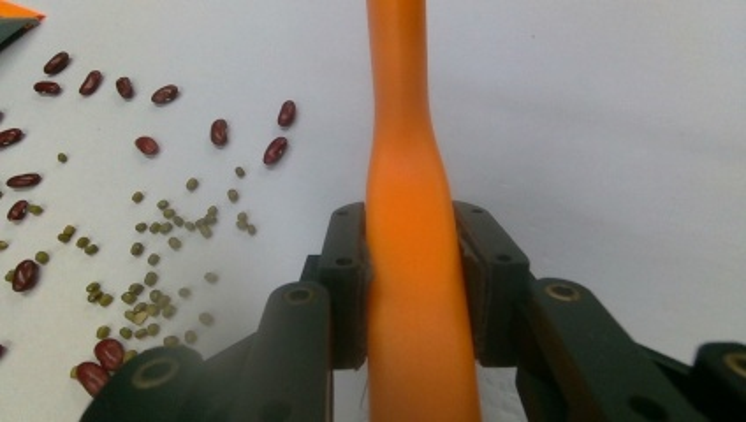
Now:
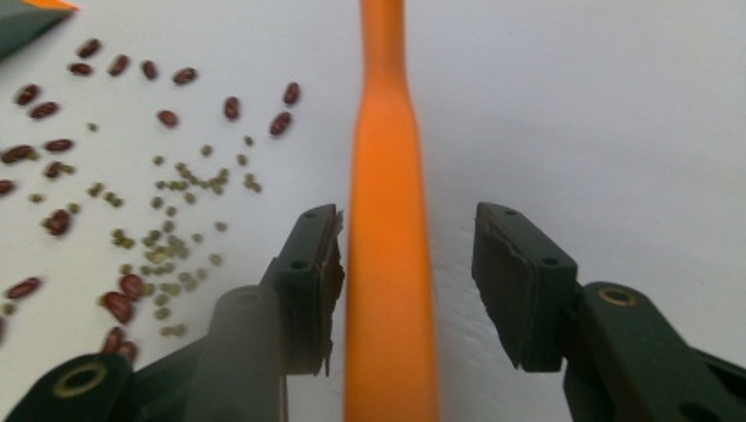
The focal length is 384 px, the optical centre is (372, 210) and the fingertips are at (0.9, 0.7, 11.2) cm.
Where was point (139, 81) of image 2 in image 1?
[115, 102]
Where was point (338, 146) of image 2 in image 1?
[343, 176]
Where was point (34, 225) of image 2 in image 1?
[1, 279]
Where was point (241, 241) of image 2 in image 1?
[236, 295]
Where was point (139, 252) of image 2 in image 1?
[119, 310]
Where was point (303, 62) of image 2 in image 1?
[301, 74]
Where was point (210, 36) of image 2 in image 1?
[193, 45]
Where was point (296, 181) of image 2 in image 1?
[296, 221]
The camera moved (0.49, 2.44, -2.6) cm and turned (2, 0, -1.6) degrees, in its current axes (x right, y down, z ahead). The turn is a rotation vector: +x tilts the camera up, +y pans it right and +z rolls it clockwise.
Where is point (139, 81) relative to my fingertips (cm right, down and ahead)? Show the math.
In image 1: (115, 102)
Lens distortion: small
With the camera's turn undone = (115, 102) rotated by (-2, 0, 1.6) degrees = (120, 109)
Parallax in y = 109 − 81 = 28 px
Pixels from centre = 109 − 210 = -101 px
Depth = (focal length × move down − pixels from centre × move ahead) ÷ parallax = (384 × 2.44 − (-101) × (-2.6)) ÷ 28 = (936.96 − 262.6) ÷ 28 = 674.36 ÷ 28 = 24.1 cm
Right of the camera ≈ -14.8 cm
Down from the camera ≈ -8.2 cm
Offset = (right, down, depth) − fingertips = (-14.8, -8.2, 24.1) − (0.9, 0.7, 11.2) = (-15.7, -8.9, 12.9) cm
Between the fingers? no
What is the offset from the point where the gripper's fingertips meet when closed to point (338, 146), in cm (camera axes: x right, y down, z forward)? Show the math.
In image 1: (343, 176)
Lens distortion: small
With the camera's turn undone = (343, 176) rotated by (-2, 0, 1.6) degrees = (344, 189)
Parallax in y = 189 − 146 = 43 px
Pixels from centre = 189 − 210 = -21 px
Depth = (focal length × move down − pixels from centre × move ahead) ÷ parallax = (384 × 2.44 − (-21) × (-2.6)) ÷ 43 = (936.96 − 54.6) ÷ 43 = 882.36 ÷ 43 = 20.5 cm
Right of the camera = (x − centre x) × depth ÷ focal length = (338 − 372) × 20.5 ÷ 384 = -1.8 cm
Down from the camera = (y − centre y) × depth ÷ focal length = (146 − 210) × 20.5 ÷ 384 = -3.4 cm
Offset = (right, down, depth) − fingertips = (-1.8, -3.4, 20.5) − (0.9, 0.7, 11.2) = (-2.7, -4.1, 9.3) cm
Between the fingers? no
